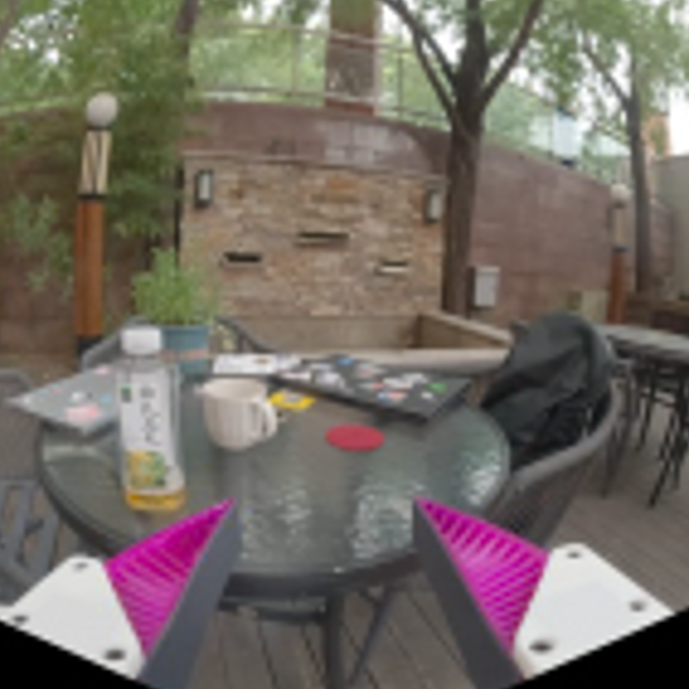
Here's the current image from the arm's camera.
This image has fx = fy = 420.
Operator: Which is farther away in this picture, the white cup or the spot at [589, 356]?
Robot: The spot at [589, 356].
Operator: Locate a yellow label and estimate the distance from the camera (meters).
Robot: [147, 419], 0.39 meters
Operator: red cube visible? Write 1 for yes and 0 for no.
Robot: 0
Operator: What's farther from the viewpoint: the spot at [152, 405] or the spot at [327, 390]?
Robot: The spot at [327, 390].
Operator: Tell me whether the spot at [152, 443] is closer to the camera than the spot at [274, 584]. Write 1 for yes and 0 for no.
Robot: 0
